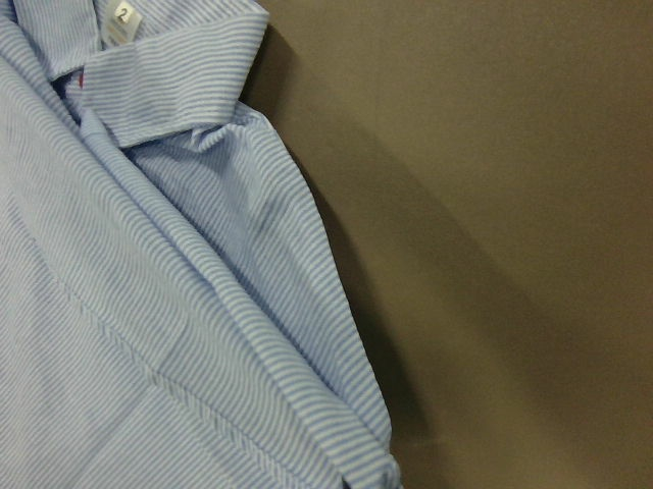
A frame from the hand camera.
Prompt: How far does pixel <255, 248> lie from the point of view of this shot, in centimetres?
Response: 18.2 centimetres

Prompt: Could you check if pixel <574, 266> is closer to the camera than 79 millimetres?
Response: nope

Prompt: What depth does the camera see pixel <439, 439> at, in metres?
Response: 0.180 metres

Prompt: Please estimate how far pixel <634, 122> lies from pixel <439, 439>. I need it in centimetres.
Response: 13.0 centimetres

